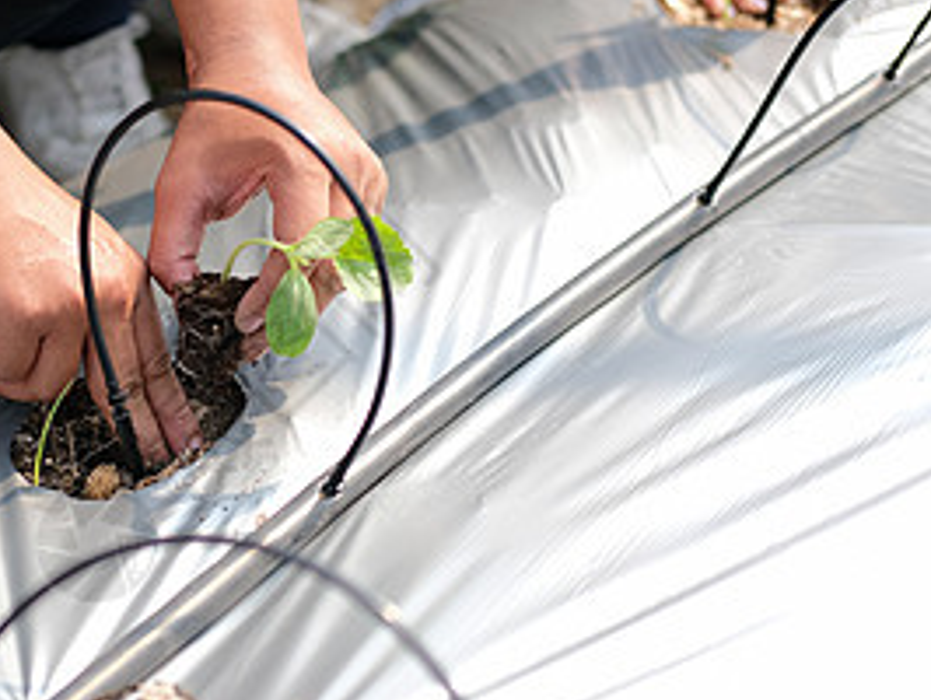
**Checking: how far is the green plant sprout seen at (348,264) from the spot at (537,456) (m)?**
0.139

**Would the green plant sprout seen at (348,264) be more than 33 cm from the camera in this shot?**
yes

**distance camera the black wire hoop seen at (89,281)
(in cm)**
72.3

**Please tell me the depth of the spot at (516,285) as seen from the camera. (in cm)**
88.9

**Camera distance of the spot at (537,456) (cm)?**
77.5

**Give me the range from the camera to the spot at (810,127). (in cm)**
95.2

